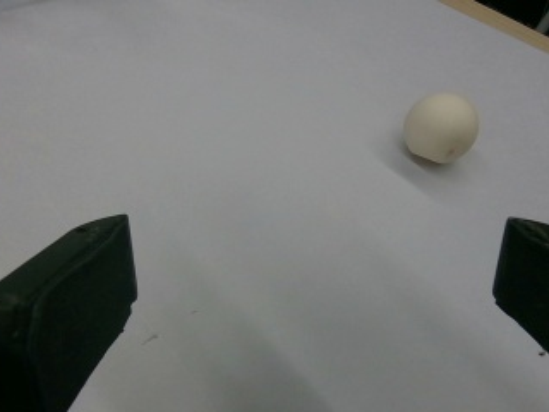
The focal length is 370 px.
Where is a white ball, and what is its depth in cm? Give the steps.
Position in the image: (441, 122)
Edge pixels: (405, 127), (477, 127)
Apparent size = 477 - 405 = 72 px
Real size: about 3.7 cm
Distance = focal length * real size / apparent size = 370 * 3.7 / 72 = 19.0 cm
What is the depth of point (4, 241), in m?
0.161
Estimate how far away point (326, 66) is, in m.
0.269
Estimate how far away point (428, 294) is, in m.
0.169
